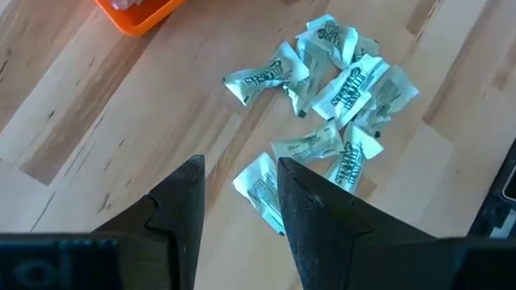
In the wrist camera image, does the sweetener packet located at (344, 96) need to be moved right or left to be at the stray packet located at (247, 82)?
left
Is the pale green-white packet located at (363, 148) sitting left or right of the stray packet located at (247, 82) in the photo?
right
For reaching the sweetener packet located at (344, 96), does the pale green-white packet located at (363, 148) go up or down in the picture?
up
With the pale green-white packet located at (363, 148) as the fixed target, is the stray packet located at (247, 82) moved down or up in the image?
down
